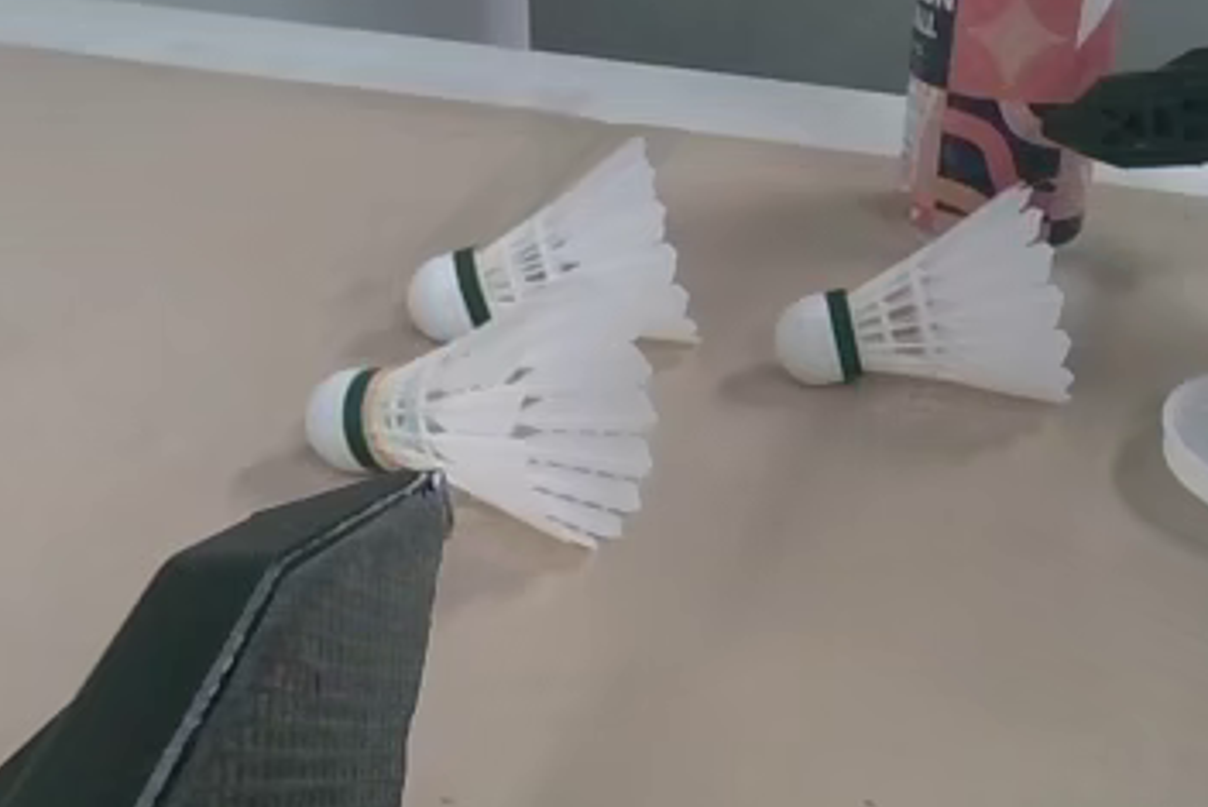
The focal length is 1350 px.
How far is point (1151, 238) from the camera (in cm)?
52.9
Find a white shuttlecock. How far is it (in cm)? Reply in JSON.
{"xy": [962, 310], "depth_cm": 38.2}
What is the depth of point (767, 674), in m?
0.287
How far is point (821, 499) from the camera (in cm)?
34.7
